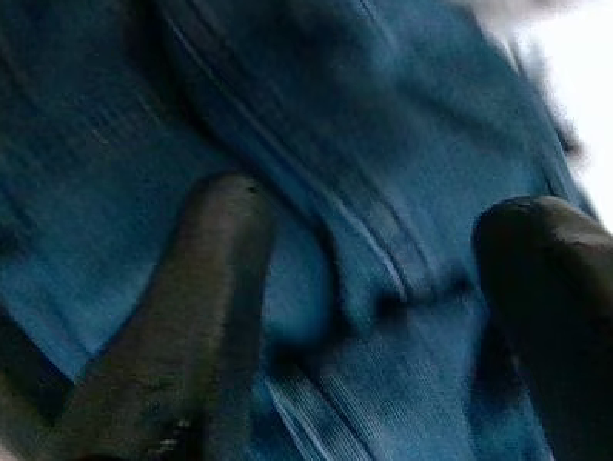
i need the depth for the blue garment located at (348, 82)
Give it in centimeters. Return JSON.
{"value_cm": 16.5}
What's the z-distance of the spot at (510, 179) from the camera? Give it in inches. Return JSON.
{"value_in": 6.4}
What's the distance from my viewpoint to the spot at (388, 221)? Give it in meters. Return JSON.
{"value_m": 0.153}
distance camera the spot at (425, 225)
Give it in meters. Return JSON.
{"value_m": 0.155}
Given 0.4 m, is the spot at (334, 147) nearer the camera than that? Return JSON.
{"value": true}
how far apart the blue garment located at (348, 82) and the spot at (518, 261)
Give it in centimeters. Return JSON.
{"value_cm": 9.2}
